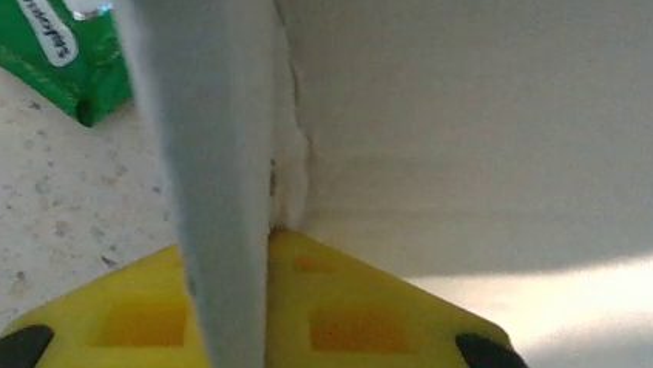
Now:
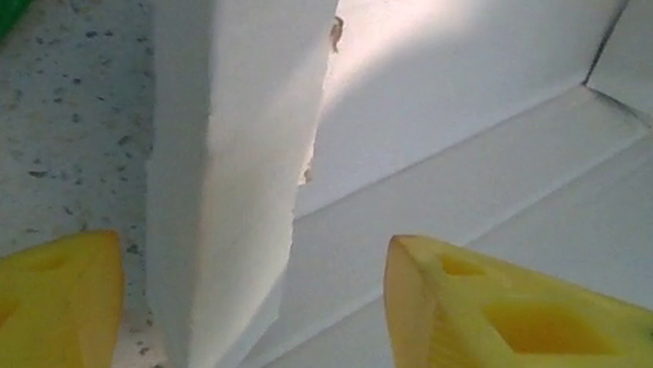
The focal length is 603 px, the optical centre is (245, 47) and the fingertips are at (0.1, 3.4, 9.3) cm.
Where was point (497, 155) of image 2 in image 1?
out of view
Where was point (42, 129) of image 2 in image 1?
[130, 215]
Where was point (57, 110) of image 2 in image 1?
[152, 200]
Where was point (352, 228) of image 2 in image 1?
out of view
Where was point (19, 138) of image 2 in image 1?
[105, 217]
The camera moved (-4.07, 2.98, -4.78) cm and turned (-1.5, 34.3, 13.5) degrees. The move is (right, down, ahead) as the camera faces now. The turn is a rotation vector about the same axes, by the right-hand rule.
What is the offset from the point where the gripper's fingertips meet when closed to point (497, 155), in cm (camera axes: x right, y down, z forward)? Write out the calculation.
In image 1: out of view, so can't triangulate
Depth ≈ 19.0 cm
Right of the camera = (x - centre x) · depth / focal length = (497 - 245) · 19.0 / 603 = 7.9 cm
Down from the camera = (y - centre y) · depth / focal length = (155 - 47) · 19.0 / 603 = 3.4 cm
Offset = (right, down, depth) - fingertips = (7.9, 3.4, 19.0) - (0.1, 3.4, 9.3) = (7.8, 0.0, 9.7) cm
Would closing now pinch that exact spot? no
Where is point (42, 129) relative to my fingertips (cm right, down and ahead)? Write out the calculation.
In image 1: (130, 215)
Lens distortion: small
With the camera's turn undone = (130, 215) rotated by (1.5, -34.3, -13.5) degrees = (-284, 336)
Disparity in x = -284 - 42 = -326 px
Pixels from centre = -284 - 245 = -529 px
Depth = (focal length · move right - pixels from centre · move ahead) / disparity = (603 · (-4.07) - (-529) · (-4.78)) / (-326) = (-2454.21 - 2528.62) / (-326) = -4982.83 / (-326) = 15.3 cm
Right of the camera = (x - centre x) · depth / focal length = (42 - 245) · 15.3 / 603 = -5.2 cm
Down from the camera = (y - centre y) · depth / focal length = (129 - 47) · 15.3 / 603 = 2.1 cm
Offset = (right, down, depth) - fingertips = (-5.2, 2.1, 15.3) - (0.1, 3.4, 9.3) = (-5.3, -1.3, 6.0) cm
Would closing now pinch that exact spot? no
